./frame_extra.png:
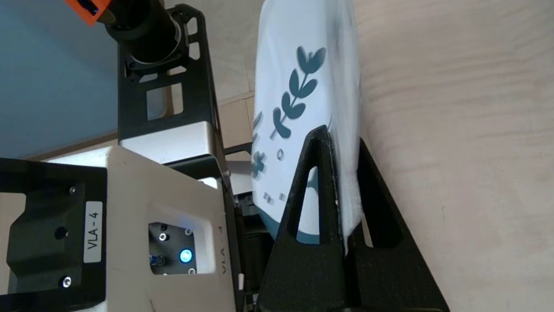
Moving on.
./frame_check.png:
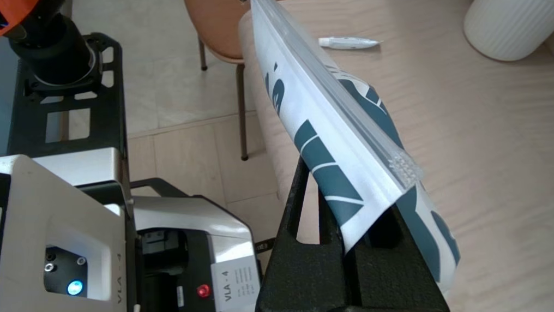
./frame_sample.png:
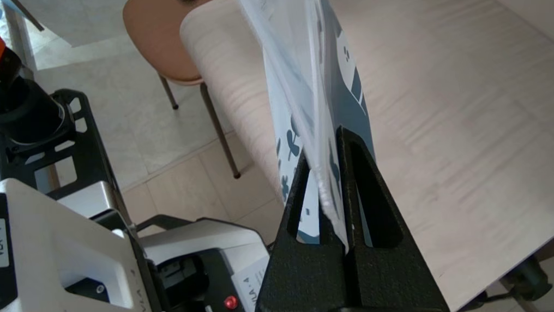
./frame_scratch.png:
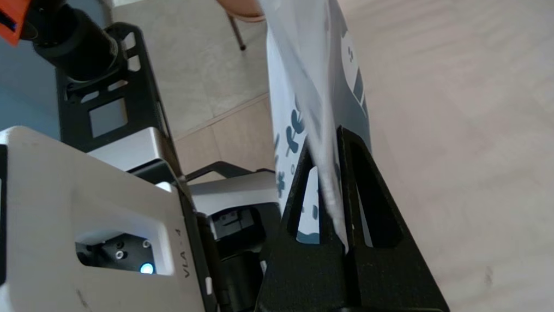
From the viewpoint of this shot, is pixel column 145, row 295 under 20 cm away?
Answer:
no
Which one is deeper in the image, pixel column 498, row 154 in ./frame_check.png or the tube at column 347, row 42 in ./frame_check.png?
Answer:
tube at column 347, row 42 in ./frame_check.png
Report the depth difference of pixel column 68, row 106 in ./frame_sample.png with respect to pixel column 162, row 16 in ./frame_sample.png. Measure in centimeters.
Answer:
-31.1
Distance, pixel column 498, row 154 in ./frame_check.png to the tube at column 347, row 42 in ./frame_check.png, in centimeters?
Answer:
20.3
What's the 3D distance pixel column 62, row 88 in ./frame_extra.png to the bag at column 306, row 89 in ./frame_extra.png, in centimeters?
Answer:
101.6
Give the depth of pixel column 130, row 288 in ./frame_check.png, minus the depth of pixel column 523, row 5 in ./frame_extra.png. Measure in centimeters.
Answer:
19.5
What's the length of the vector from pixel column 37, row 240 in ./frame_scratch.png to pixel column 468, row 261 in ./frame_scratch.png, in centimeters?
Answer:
26.6
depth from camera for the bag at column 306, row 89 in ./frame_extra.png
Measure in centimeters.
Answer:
14.7
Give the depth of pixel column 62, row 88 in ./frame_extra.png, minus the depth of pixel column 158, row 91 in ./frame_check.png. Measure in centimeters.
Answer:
-37.5
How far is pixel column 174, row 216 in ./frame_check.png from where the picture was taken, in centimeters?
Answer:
85.7
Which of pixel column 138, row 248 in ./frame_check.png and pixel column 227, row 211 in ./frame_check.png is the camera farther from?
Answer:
pixel column 227, row 211 in ./frame_check.png
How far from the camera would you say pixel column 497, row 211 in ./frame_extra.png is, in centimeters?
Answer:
24.6
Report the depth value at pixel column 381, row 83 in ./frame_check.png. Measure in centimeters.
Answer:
38.4
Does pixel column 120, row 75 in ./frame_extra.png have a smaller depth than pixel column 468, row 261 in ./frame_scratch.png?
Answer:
no
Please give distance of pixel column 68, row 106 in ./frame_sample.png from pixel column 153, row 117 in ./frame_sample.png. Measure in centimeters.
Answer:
79.8
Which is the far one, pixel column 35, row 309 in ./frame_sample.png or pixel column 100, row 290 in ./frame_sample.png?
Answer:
pixel column 100, row 290 in ./frame_sample.png
